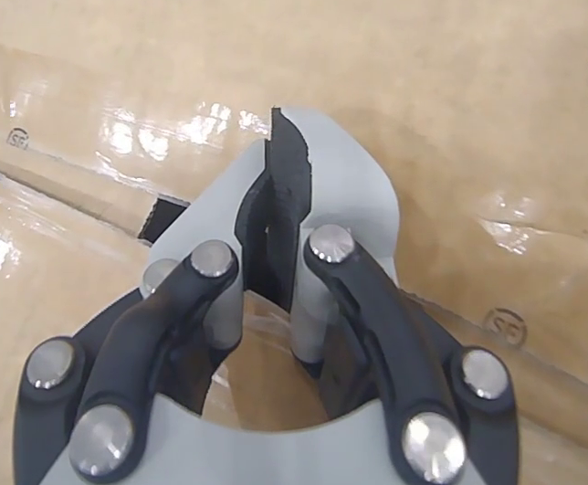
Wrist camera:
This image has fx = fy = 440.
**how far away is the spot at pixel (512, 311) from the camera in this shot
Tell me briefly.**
Looks like 93 mm.

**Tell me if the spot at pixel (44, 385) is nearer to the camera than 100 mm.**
Yes

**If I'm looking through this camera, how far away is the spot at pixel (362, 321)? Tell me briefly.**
Depth: 78 mm.

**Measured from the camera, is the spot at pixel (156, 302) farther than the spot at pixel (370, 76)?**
No

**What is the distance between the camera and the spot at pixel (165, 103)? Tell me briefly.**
119 mm, roughly.

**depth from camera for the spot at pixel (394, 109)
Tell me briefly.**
98 mm or so.

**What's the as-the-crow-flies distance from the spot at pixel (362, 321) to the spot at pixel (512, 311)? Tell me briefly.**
My estimate is 36 mm.

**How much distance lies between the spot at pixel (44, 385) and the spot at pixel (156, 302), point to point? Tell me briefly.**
About 20 mm.

